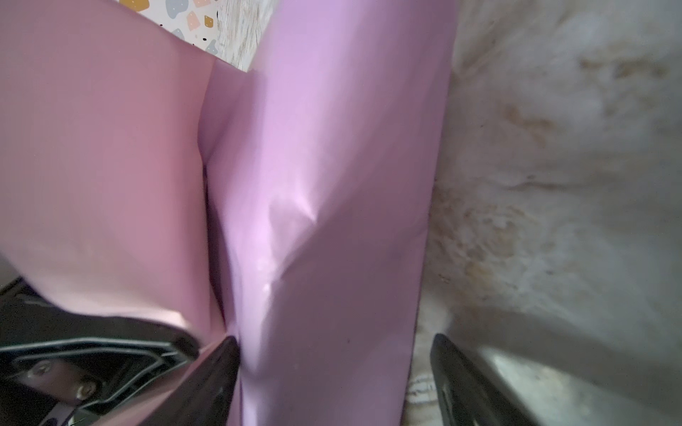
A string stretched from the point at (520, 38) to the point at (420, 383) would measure 13 cm.
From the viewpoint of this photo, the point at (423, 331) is 11 cm away.
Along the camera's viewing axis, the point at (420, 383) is 11 cm out.
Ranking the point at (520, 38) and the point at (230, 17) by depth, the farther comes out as the point at (230, 17).
